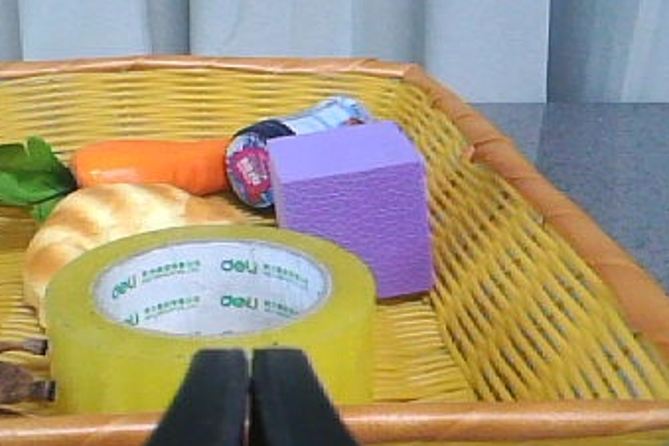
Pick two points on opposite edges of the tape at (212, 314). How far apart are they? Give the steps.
Real size ≈ 10.2 cm
Edge pixels: (46, 324), (375, 310)
Apparent size = sqrt((375 - 46)^2 + (324 - 310)^2) = 329 px
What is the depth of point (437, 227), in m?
0.442
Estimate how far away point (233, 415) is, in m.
0.093
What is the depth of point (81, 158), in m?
0.485
